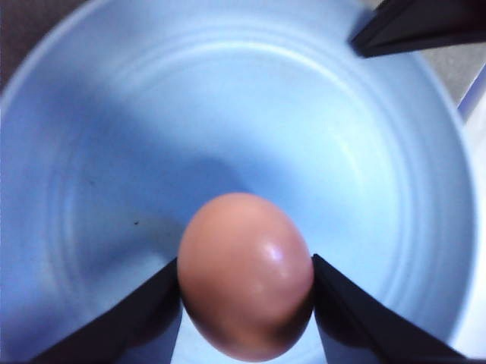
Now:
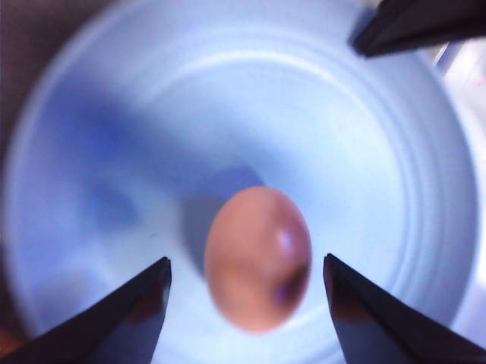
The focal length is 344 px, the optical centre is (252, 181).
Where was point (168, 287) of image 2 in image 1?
on the gripper
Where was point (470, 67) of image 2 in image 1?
out of view
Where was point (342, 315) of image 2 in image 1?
on the gripper
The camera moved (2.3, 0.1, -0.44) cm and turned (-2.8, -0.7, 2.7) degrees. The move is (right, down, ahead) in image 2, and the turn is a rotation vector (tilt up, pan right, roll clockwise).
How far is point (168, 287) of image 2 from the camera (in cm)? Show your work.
In image 1: it moves with the camera, so can't triangulate
Depth ≈ 11.9 cm
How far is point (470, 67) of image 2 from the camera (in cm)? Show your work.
In image 1: out of view, so can't triangulate
Depth ≈ 23.5 cm
